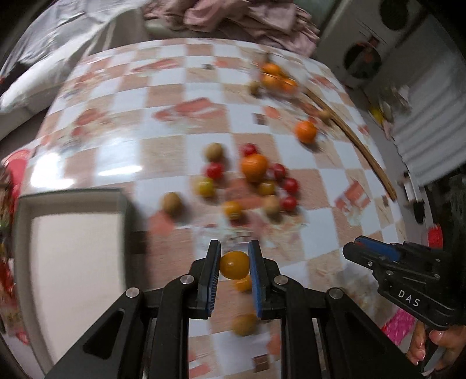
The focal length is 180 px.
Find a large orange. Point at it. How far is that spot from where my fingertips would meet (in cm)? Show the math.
Where the fingertips would meet: pixel (234, 245), depth ≈ 13.1 cm
Large orange: pixel (254, 165), depth ≈ 20.0 cm
Ahead = object depth - fingertip depth = 20.0 - 13.1 = 6.9 cm
Right of the fingertips ≈ 2.3 cm
Down from the fingertips ≈ -7.3 cm
Straight-line distance = √(ahead² + right² + down²) = √(6.9² + 2.3² + (-7.3)²) = 10.3 cm
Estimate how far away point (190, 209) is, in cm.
20.0
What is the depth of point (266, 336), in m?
0.166
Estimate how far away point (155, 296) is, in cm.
6.4
